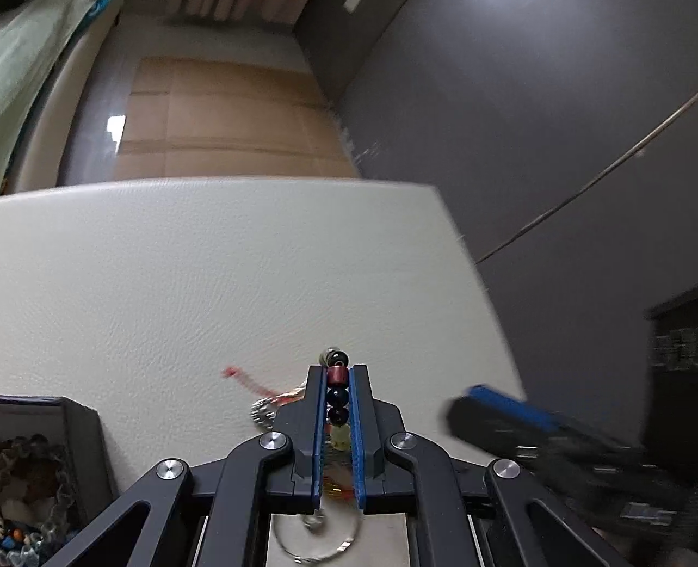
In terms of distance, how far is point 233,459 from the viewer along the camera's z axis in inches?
2.80

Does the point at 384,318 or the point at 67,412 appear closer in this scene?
the point at 67,412

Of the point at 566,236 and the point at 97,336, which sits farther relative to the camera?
the point at 566,236

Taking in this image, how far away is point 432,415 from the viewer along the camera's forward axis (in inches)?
8.09

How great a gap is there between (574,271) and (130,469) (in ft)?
2.077

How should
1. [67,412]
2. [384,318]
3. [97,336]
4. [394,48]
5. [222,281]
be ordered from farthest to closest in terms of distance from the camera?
[394,48]
[384,318]
[222,281]
[97,336]
[67,412]

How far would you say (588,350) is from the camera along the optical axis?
1.546 ft

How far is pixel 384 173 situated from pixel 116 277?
0.830m

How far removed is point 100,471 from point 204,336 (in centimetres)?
8.9

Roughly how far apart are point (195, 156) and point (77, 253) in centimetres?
70.4

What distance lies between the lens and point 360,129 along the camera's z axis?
0.952 meters

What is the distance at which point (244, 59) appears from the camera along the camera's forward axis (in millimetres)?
1012

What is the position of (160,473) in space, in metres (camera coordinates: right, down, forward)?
(-0.045, 0.046, 0.062)

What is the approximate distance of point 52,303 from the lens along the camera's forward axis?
122 mm

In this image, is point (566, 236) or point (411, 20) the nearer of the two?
point (566, 236)

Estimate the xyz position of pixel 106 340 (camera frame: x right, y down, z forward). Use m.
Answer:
(-0.120, 0.028, 0.133)

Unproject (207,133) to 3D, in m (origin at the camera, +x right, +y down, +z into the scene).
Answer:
(-0.378, -0.408, 0.779)

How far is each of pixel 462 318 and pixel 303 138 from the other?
857mm

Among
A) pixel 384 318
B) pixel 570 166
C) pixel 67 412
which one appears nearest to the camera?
pixel 67 412

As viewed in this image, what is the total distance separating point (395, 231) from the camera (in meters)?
0.261

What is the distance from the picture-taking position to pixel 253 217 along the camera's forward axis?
20.6 centimetres

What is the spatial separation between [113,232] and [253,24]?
152.4 cm

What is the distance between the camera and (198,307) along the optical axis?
0.165m
